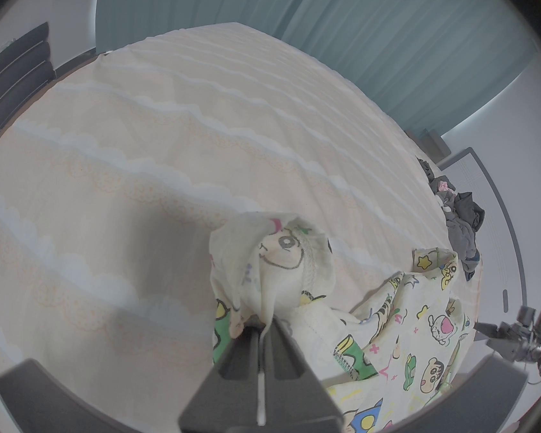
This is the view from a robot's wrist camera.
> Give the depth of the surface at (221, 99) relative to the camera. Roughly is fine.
16 centimetres.
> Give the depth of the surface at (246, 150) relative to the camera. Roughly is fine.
14 centimetres.
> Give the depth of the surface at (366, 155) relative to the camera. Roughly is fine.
27 centimetres.
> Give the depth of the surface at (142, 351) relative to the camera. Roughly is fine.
5 centimetres.
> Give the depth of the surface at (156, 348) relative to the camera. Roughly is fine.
6 centimetres.
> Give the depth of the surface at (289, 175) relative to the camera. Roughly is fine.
15 centimetres.
